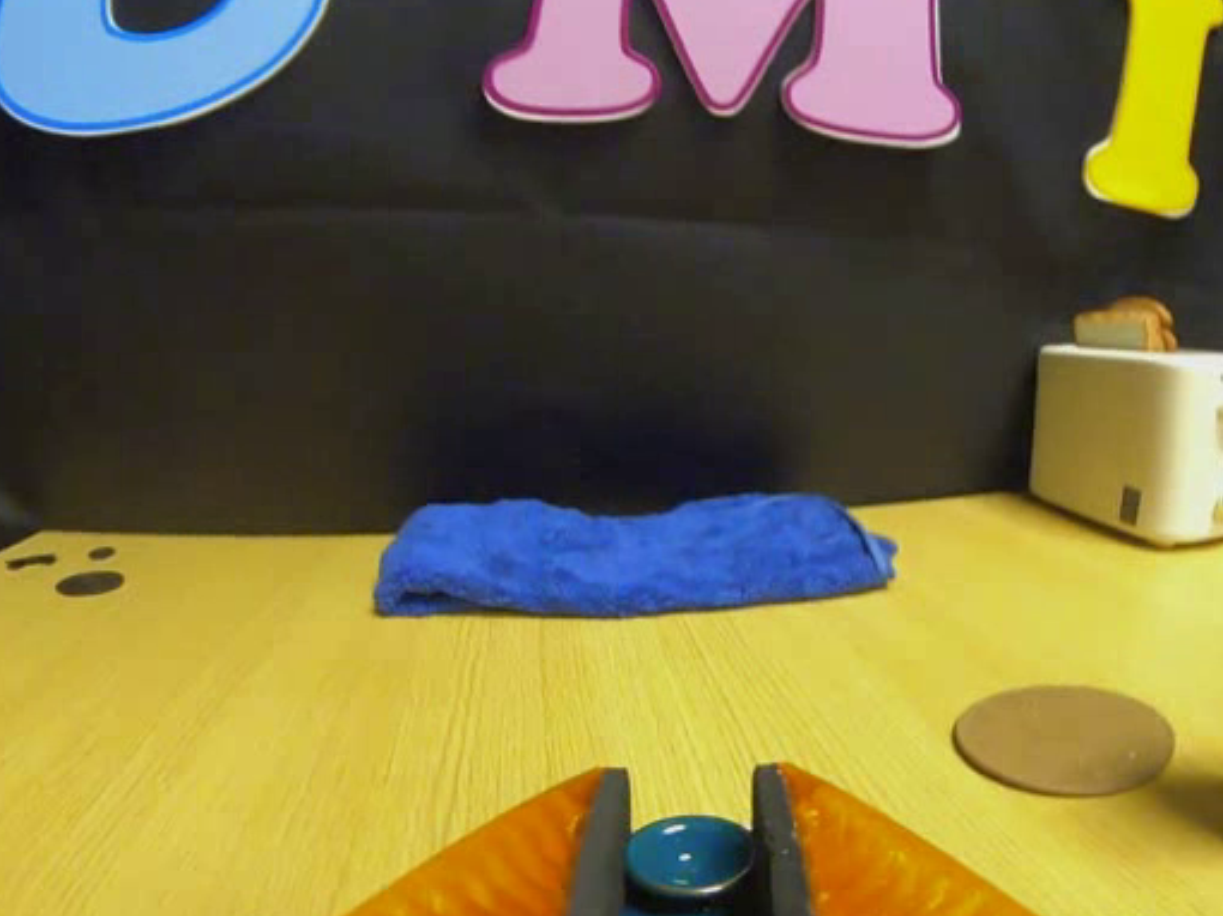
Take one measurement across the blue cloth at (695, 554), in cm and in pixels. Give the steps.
Real span ≈ 32.1 cm
Edge pixels: (381, 564), (894, 549)
Span in the image = √((894 - 381)² + (564 - 549)²) = 513 px
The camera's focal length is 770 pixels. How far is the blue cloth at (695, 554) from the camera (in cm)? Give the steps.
Depth = focal length × real span / span in the image = 770 × 32.1 / 513 = 48.2 cm
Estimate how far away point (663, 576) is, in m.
0.46
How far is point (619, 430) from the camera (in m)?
0.57
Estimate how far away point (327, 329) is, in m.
0.50
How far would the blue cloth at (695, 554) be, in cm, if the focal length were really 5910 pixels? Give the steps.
Depth = focal length × real span / span in the image = 5910 × 32.1 / 513 = 369.8 cm
